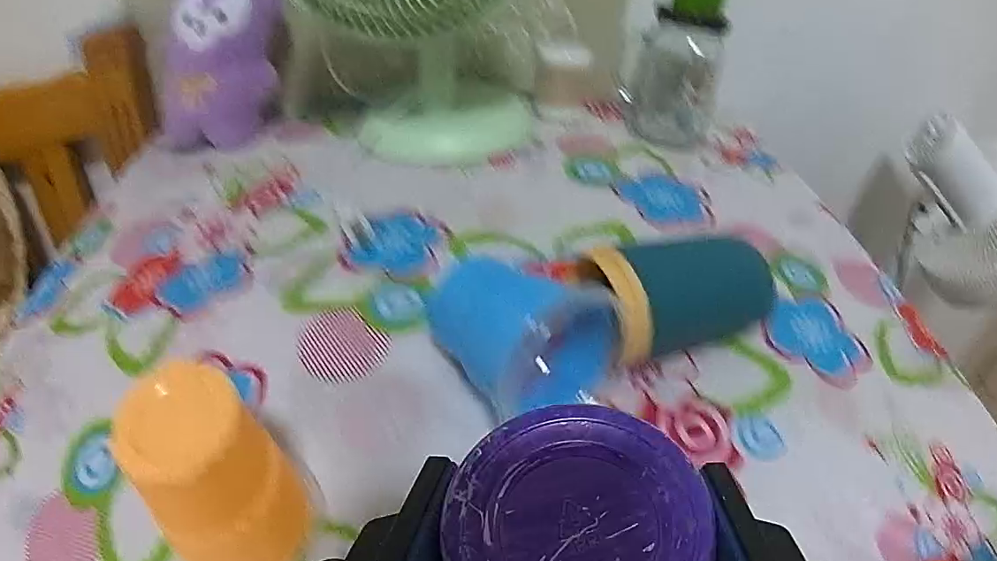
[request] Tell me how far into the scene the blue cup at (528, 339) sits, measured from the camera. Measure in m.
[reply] about 0.212 metres
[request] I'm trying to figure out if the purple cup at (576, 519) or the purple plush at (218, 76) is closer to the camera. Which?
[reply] the purple cup
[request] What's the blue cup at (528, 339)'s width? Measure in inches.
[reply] about 2.4 inches
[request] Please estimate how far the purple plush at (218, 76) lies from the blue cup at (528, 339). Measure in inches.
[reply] about 17.3 inches
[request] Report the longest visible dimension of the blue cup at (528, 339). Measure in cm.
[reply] about 9.3 centimetres
